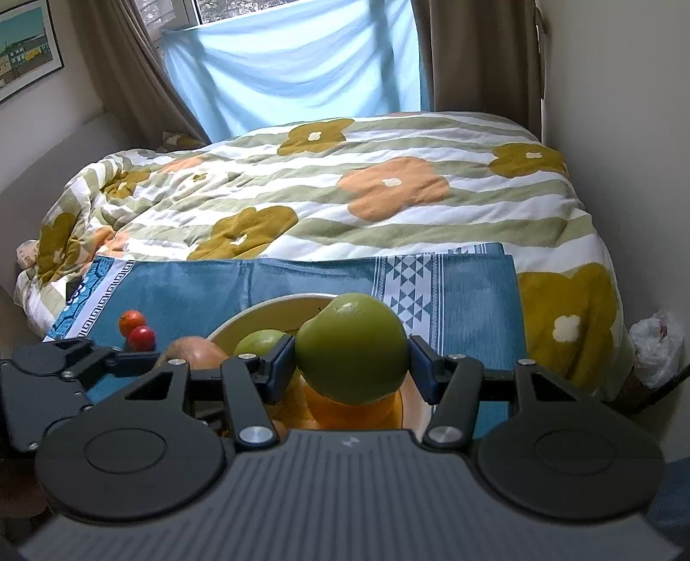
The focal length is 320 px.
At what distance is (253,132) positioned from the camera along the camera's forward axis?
1.22 meters

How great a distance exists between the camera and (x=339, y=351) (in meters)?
0.12

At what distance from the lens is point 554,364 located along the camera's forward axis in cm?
39.1

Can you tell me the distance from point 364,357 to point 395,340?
0.047ft

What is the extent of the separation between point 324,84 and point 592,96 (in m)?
1.15

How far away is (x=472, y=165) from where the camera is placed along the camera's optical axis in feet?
2.61

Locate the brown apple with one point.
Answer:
(194, 352)

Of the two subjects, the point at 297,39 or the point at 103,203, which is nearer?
the point at 103,203

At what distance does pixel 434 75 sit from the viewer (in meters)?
1.11

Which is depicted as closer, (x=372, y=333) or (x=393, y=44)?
(x=372, y=333)

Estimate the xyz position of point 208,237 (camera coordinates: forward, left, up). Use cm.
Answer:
(80.7, 37.9, 7.5)

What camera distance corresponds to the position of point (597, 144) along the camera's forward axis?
26.92 inches

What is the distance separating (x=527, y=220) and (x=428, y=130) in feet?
1.74

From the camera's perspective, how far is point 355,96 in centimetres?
137.8

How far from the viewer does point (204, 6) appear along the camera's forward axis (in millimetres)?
1080

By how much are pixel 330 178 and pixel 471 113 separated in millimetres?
664

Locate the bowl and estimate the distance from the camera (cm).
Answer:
(276,309), 27.9 cm

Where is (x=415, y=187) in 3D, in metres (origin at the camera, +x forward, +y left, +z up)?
(0.766, -0.163, 0.193)

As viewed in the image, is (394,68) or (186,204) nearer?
(186,204)
